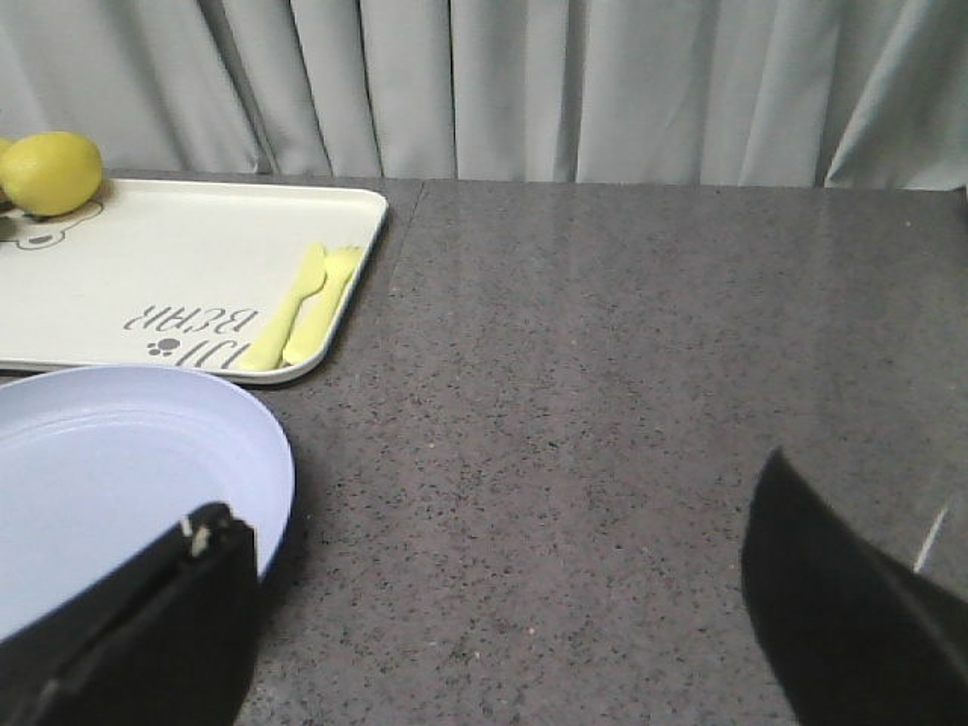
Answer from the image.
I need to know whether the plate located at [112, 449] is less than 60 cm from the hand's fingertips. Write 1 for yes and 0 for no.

1

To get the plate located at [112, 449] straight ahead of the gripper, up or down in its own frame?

down

